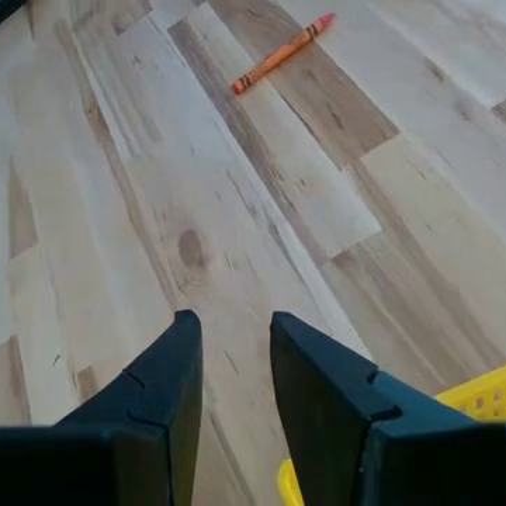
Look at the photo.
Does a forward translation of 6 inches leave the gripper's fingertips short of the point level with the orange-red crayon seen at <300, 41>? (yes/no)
yes
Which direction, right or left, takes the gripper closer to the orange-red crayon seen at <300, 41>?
right
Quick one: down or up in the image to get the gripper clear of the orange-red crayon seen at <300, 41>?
down
